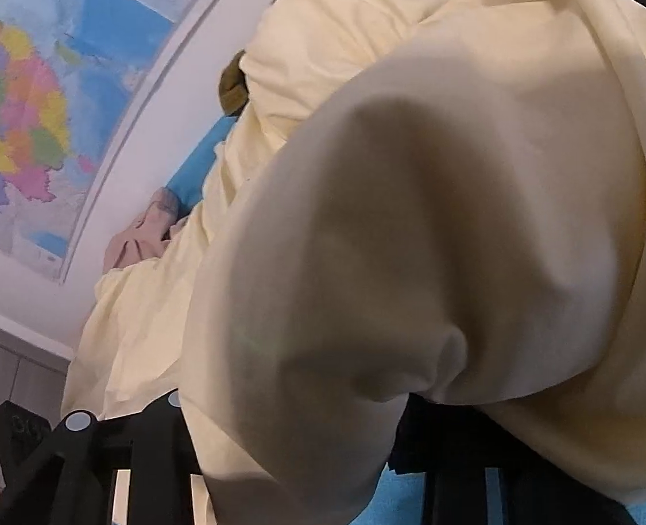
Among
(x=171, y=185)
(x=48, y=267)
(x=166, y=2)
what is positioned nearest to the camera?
(x=166, y=2)

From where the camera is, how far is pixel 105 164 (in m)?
0.426

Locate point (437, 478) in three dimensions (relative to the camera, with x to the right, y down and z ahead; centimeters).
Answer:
(2.1, 3.9, 5.4)

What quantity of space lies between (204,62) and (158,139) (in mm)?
135

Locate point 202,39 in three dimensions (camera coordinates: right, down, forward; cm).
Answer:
(-12.2, -23.0, 30.0)

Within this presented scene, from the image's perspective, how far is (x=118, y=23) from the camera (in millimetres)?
265

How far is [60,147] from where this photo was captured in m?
0.395

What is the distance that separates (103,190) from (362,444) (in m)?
0.545

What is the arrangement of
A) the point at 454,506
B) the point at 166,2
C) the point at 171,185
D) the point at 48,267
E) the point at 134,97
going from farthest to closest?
the point at 48,267
the point at 171,185
the point at 134,97
the point at 166,2
the point at 454,506

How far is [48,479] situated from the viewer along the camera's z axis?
0.049m

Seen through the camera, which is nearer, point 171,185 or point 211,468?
point 211,468

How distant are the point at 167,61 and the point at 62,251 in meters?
0.525

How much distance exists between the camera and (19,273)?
0.701 metres

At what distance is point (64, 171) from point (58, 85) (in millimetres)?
158

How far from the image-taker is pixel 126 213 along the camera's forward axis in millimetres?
507

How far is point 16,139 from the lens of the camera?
369 millimetres

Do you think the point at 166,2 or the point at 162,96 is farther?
the point at 162,96

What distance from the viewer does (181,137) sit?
41.2cm

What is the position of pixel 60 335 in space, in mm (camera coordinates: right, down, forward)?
(-990, 292, 1057)

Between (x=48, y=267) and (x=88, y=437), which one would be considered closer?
(x=88, y=437)

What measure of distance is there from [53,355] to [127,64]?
1323 mm

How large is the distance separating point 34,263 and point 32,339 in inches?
26.85

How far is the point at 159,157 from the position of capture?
43.0 centimetres
